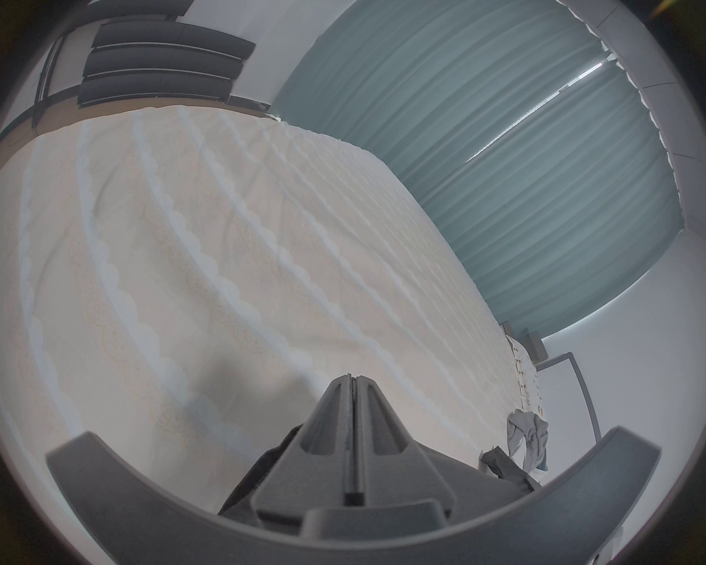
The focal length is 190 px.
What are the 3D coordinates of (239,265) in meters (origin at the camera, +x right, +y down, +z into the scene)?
(-0.103, -0.016, 0.160)

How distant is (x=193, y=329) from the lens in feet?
0.356

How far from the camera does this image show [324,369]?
0.540 feet

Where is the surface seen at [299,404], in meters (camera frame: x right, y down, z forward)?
(-0.041, 0.096, 0.133)

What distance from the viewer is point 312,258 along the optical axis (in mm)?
228

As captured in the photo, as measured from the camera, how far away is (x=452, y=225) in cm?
126.8

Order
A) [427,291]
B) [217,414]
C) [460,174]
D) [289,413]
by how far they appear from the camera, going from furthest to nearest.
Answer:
[460,174] > [427,291] > [289,413] > [217,414]

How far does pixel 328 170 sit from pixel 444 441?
55.5 cm

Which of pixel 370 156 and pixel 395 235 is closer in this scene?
pixel 395 235

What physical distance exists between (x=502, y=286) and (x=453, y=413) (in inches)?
58.09

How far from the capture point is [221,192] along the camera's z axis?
0.583 feet

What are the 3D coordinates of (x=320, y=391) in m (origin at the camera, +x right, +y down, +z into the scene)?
(-0.027, 0.093, 0.151)

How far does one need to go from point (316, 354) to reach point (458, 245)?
4.791 feet

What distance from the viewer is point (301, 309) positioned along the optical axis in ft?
0.603

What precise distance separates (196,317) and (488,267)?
165.9 centimetres

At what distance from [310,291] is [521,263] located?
1645 millimetres

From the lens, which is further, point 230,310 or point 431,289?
point 431,289

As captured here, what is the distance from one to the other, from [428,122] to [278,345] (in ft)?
5.131

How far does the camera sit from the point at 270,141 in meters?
0.292

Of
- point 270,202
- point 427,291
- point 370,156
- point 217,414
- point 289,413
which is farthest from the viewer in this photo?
point 370,156

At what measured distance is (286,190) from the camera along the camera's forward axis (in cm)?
25.8

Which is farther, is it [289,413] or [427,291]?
[427,291]

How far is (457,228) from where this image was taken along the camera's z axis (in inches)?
49.69
